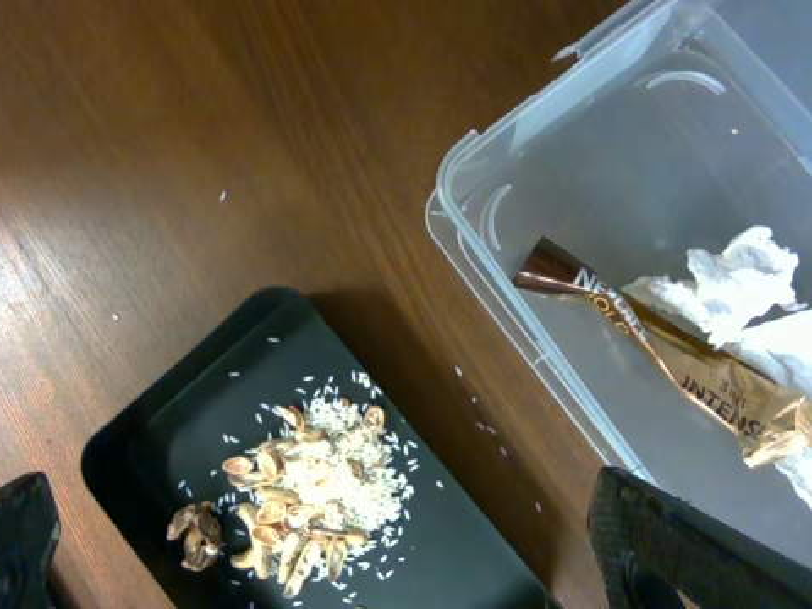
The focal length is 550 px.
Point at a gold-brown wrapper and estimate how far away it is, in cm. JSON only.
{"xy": [768, 413], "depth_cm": 27.4}
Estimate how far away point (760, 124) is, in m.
0.294
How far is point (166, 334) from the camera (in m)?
0.368
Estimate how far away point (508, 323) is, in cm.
32.7
